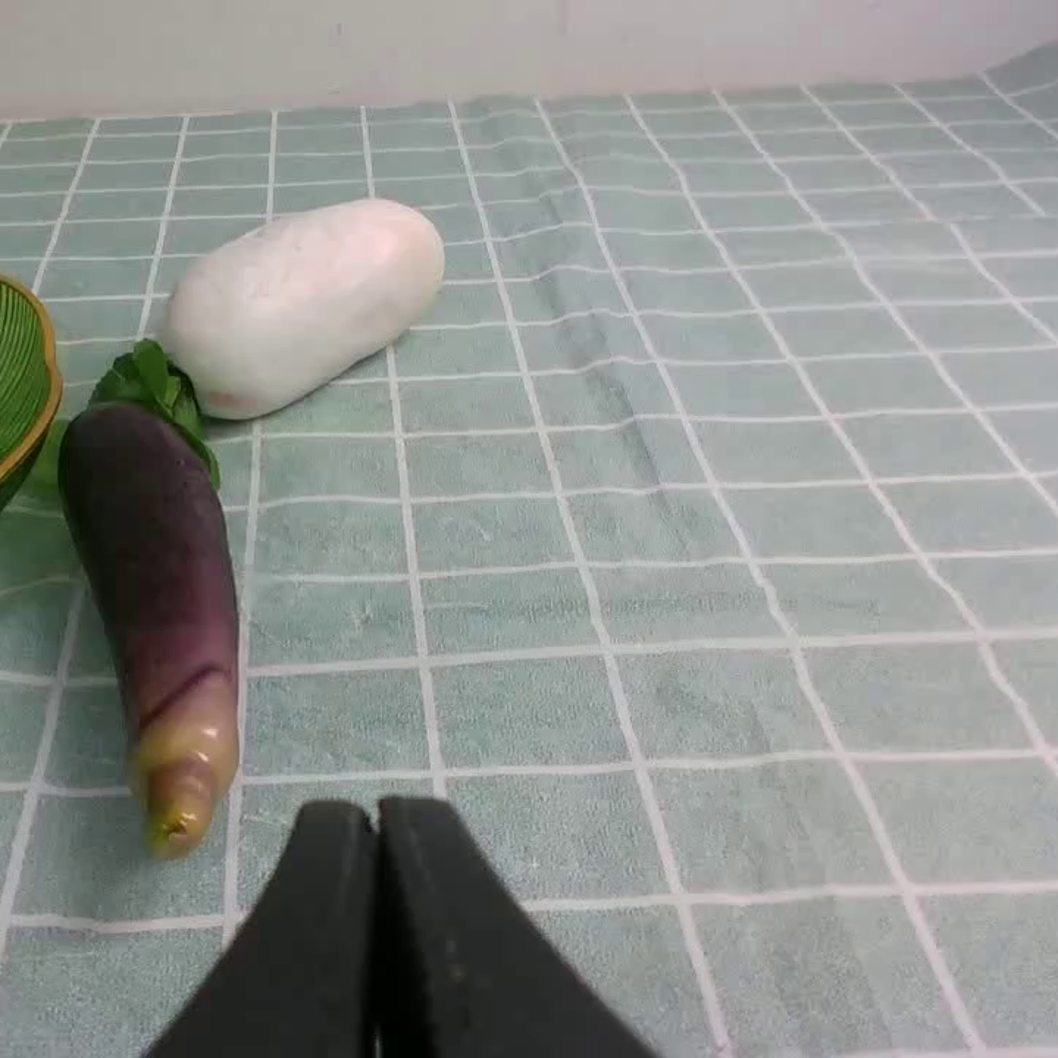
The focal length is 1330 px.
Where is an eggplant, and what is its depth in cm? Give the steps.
Position in the image: (165, 588)
Edge pixels: (109, 640), (237, 605)
Apparent size = sqrt((237 - 109)**2 + (640 - 605)**2) = 133 px
Real size ~ 3.2 cm
Distance from the camera = focal length * real size / apparent size = 1330 * 3.2 / 133 = 32.0 cm
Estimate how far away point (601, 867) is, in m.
0.292
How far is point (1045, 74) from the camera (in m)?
0.708
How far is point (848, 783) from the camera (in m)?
0.311
